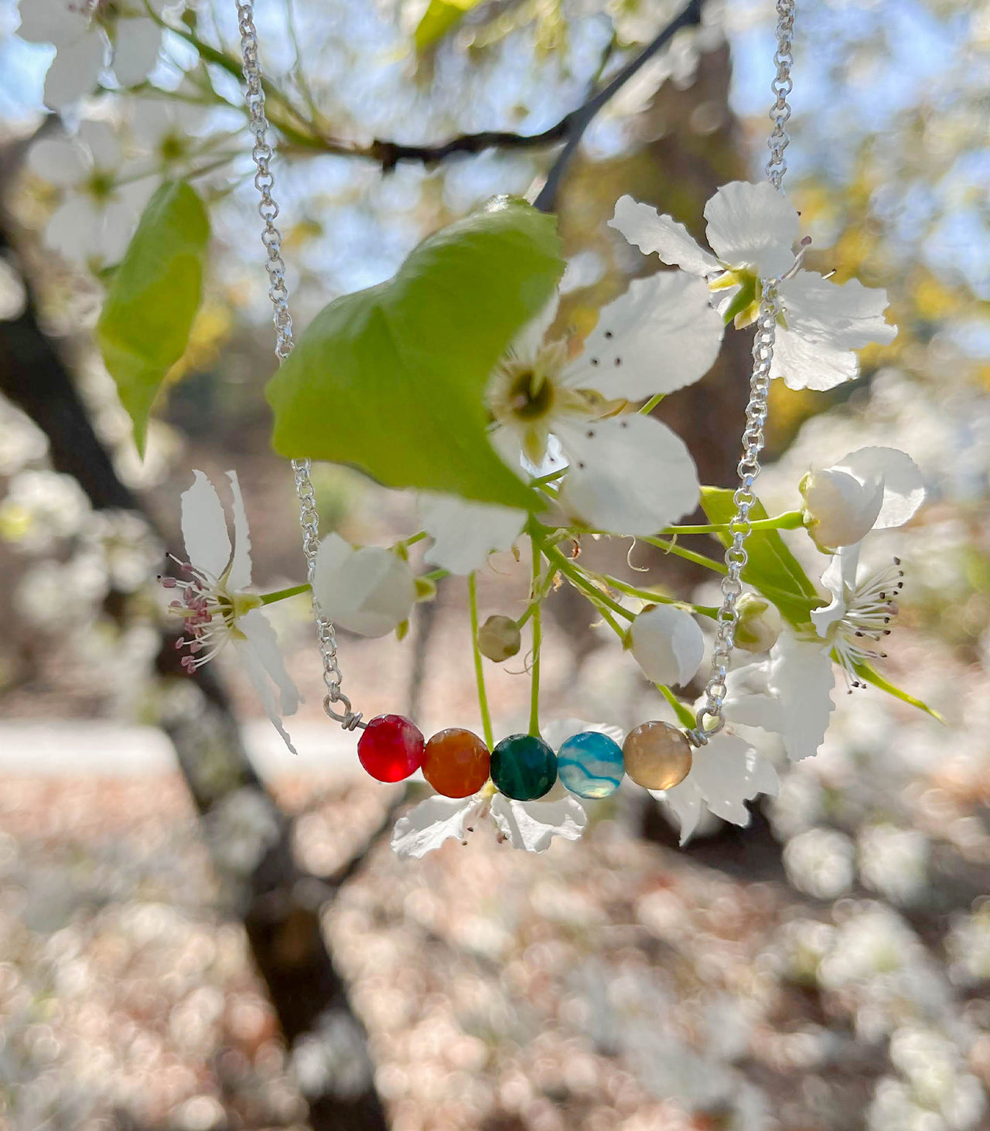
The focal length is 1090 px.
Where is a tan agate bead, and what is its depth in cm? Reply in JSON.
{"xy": [657, 756], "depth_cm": 9.1}
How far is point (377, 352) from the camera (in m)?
0.07
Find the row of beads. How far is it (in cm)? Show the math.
Pixel: (525, 760)
Opposite edges: (357, 756), (691, 764)
Size in the image = √((691 − 357)² + (764 − 756)²) = 334 px
True size ≈ 2.9 cm
Depth = focal length × true size ÷ size in the image = 1090 × 2.9 ÷ 334 = 9.5 cm
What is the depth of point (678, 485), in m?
0.07
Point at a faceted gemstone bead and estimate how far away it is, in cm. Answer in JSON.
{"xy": [390, 747], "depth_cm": 9.8}
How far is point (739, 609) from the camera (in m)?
0.09
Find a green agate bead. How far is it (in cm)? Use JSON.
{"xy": [523, 767], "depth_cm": 9.3}
